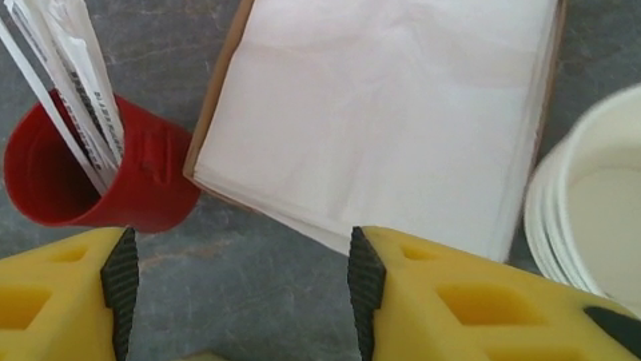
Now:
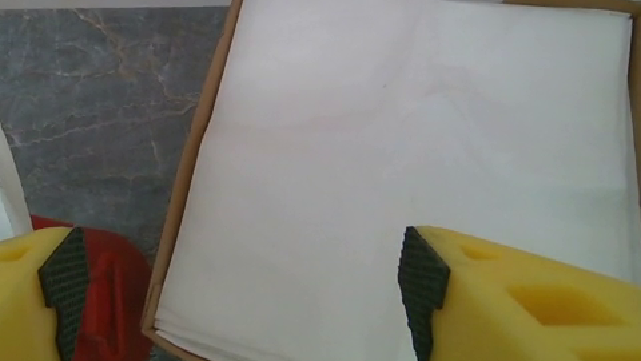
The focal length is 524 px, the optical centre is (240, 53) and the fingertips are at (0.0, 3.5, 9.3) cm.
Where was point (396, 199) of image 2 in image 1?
[363, 99]
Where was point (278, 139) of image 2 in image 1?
[286, 57]
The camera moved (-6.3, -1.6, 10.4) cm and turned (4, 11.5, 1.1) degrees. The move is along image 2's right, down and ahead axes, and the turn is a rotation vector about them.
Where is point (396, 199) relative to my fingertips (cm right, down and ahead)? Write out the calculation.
Match in image 1: (363, 99)
Lens distortion: small
Without the rotation = (363, 99) rotated by (-4, -11.5, -1.1) degrees = (257, 133)
Parallax in x = 257 − 396 = -139 px
Pixels from centre = 257 − 240 = 17 px
Depth = (focal length × move right − pixels from centre × move ahead) ÷ parallax = (524 × (-6.3) − 17 × 10.4) ÷ (-139) = (-3301.2 − 176.8) ÷ (-139) = -3478 ÷ (-139) = 25.0 cm
Right of the camera = (x − centre x) × depth ÷ focal length = (396 − 240) × 25.0 ÷ 524 = 7.4 cm
Down from the camera = (y − centre y) × depth ÷ focal length = (199 − 53) × 25.0 ÷ 524 = 7.0 cm
From the fingertips = (right, down, depth) − fingertips = (7.4, 7.0, 25.0) − (0.0, 3.5, 9.3) = (7.4, 3.5, 15.7) cm
Would the fingertips close on that exact spot? no
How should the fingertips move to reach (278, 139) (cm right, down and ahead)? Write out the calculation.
Match in image 1: (286, 57)
Lens distortion: small
Without the rotation = (286, 57) rotated by (-4, -11.5, -1.1) degrees = (181, 94)
Parallax in x = 181 − 278 = -97 px
Pixels from centre = 181 − 240 = -59 px
Depth = (focal length × move right − pixels from centre × move ahead) ÷ parallax = (524 × (-6.3) − (-59) × 10.4) ÷ (-97) = (-3301.2 − (-613.6)) ÷ (-97) = -2687.6 ÷ (-97) = 27.7 cm
Right of the camera = (x − centre x) × depth ÷ focal length = (278 − 240) × 27.7 ÷ 524 = 2.0 cm
Down from the camera = (y − centre y) × depth ÷ focal length = (139 − 53) × 27.7 ÷ 524 = 4.5 cm
From the fingertips = (right, down, depth) − fingertips = (2.0, 4.5, 27.7) − (0.0, 3.5, 9.3) = (2.0, 1.0, 18.4) cm
Would the fingertips close on that exact spot? no
